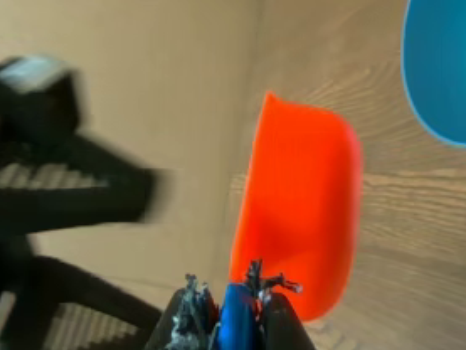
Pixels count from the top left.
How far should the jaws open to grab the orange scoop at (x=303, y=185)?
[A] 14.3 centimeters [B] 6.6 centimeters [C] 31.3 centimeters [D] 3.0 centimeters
D
